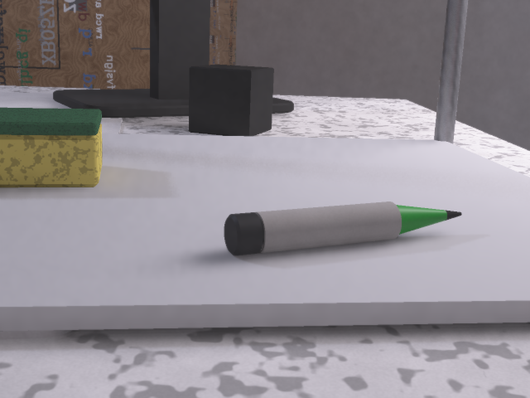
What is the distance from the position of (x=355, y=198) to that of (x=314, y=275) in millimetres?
112

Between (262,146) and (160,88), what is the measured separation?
264 mm

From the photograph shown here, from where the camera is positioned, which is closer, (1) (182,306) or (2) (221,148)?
(1) (182,306)

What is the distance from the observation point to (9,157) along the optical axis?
0.32 m

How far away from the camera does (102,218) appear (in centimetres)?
27.8

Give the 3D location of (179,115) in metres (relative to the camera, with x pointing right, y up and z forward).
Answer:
(-0.081, 0.078, 0.654)

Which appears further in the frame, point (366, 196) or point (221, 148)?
point (221, 148)

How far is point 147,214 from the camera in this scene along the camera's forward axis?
28.7 cm

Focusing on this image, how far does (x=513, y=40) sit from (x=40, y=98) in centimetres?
322.7

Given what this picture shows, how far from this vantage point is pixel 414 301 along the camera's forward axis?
20.5 cm

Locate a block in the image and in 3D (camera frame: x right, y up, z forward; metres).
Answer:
(230,99), at (-0.027, 0.079, 0.554)

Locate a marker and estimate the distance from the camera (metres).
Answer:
(325,226), 0.245 metres

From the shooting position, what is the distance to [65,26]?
5.178 feet

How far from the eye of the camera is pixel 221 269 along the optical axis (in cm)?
22.6

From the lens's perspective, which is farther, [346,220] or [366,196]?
[366,196]

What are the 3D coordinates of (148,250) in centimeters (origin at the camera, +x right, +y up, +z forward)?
(-4.0, -1.8, 24.1)

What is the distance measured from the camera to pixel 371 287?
8.46 inches

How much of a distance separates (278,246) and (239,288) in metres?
0.03

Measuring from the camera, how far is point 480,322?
20.9 cm
